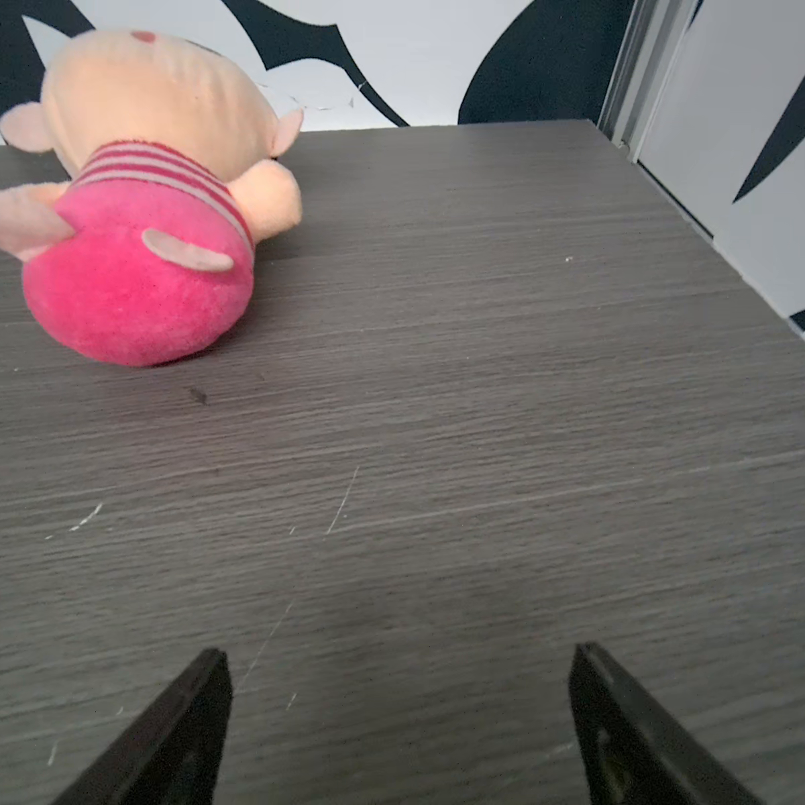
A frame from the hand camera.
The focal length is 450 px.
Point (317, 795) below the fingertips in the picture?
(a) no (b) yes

b

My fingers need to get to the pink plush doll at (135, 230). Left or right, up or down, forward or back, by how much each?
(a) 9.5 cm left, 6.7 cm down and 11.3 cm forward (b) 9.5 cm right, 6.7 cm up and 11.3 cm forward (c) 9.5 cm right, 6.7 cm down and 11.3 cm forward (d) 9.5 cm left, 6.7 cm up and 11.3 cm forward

d

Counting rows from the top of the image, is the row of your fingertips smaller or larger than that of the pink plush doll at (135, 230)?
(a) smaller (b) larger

b

